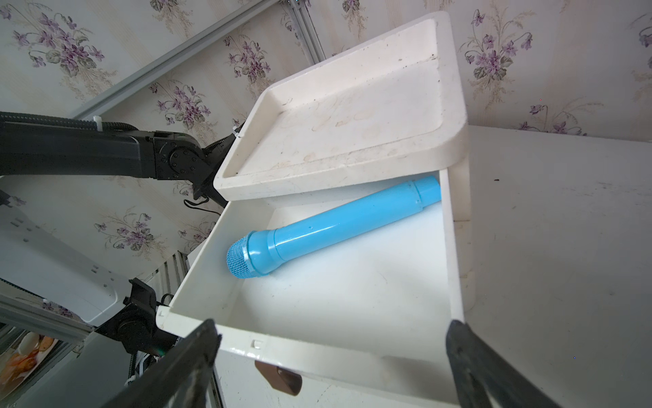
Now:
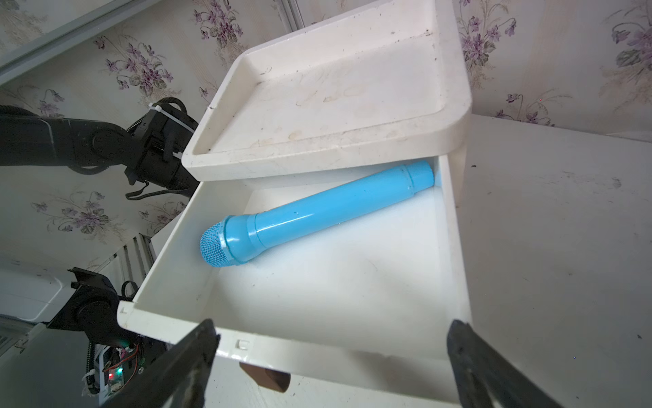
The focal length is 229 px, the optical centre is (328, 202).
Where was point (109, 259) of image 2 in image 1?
[152, 274]
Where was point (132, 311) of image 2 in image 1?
[168, 315]
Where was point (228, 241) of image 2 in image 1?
[250, 254]
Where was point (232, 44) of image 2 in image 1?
[260, 79]
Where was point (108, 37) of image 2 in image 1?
[160, 83]
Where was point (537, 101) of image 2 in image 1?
[563, 111]
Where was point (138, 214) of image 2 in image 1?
[178, 233]
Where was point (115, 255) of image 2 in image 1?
[157, 271]
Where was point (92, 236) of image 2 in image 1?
[139, 253]
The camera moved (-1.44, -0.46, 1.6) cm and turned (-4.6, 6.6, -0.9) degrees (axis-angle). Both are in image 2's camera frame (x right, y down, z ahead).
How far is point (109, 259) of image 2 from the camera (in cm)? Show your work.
In image 1: (152, 274)
Lens distortion: small
Corrected for the turn = (152, 274) rotated by (4.6, -6.6, 0.9) degrees = (109, 257)
Disparity in y = 257 - 259 = -2 px, too small to triangulate
Depth ~ 62.2 cm
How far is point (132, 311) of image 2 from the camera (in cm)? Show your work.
In image 1: (168, 315)
Lens distortion: small, but non-square pixels can throw off triangulation
Depth ~ 17.6 cm
